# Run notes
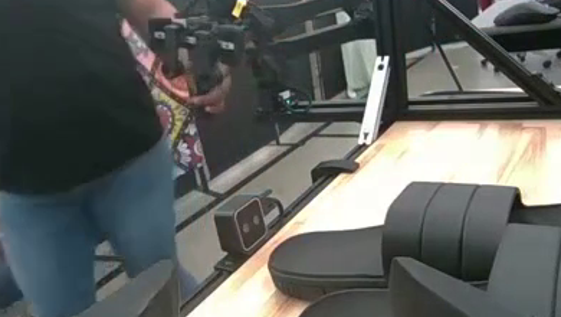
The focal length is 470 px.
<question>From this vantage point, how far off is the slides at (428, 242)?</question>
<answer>0.30 m</answer>
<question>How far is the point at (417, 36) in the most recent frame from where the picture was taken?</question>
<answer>0.78 m</answer>
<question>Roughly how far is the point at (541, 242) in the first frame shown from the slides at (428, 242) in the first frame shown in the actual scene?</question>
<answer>0.09 m</answer>
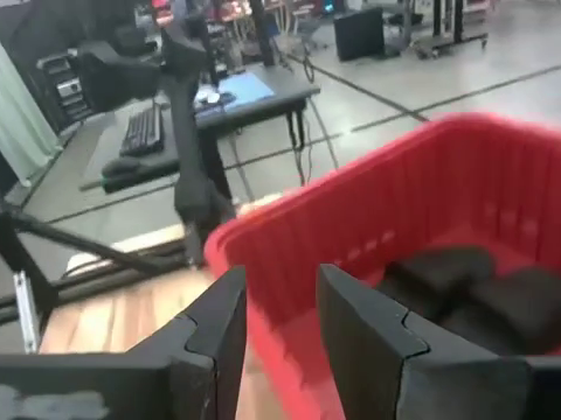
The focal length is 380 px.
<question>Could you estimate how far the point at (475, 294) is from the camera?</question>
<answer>0.50 m</answer>
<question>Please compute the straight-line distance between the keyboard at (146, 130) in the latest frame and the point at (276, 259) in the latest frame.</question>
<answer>0.98 m</answer>
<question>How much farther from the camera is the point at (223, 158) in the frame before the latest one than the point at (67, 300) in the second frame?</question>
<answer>2.37 m</answer>
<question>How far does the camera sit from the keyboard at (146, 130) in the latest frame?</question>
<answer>1.33 m</answer>
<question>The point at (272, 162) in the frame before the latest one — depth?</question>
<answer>3.39 m</answer>
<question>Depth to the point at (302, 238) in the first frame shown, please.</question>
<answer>0.43 m</answer>
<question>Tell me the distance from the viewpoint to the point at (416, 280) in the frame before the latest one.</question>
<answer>0.09 m</answer>
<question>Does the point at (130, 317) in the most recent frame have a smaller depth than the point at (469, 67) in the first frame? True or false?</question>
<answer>True</answer>
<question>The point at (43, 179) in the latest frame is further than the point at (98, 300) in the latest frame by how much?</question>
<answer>3.48 m</answer>
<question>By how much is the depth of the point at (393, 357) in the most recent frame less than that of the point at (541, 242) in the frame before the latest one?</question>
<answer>0.15 m</answer>
